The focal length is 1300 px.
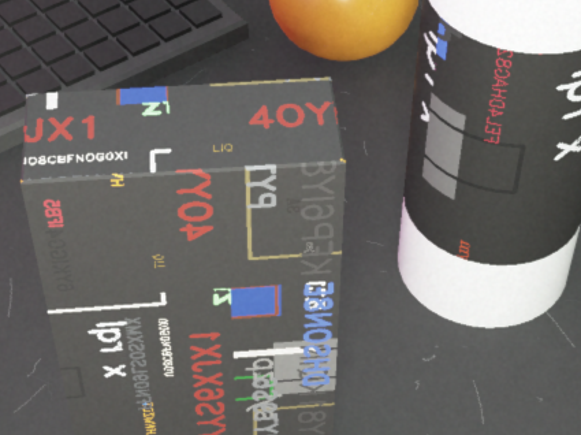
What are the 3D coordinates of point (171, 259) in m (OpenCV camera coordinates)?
(-0.036, 0.013, 0.397)

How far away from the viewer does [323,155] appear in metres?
0.376

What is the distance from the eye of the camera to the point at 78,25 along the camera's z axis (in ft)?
2.184

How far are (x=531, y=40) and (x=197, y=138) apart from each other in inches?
5.11

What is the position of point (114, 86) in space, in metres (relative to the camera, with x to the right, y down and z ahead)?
(-0.087, -0.064, 0.644)

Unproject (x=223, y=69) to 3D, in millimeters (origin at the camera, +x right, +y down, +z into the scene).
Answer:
(-34, -76, 669)

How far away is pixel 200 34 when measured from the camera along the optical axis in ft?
2.184

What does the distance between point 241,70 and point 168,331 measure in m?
0.271

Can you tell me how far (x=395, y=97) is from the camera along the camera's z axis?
65.5cm

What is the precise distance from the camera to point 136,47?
654mm

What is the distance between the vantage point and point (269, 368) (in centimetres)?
44.2

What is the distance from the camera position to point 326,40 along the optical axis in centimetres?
63.8

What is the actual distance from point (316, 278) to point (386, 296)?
16.0 centimetres

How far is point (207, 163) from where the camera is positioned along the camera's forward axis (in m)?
0.373

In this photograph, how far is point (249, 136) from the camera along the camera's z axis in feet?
1.250
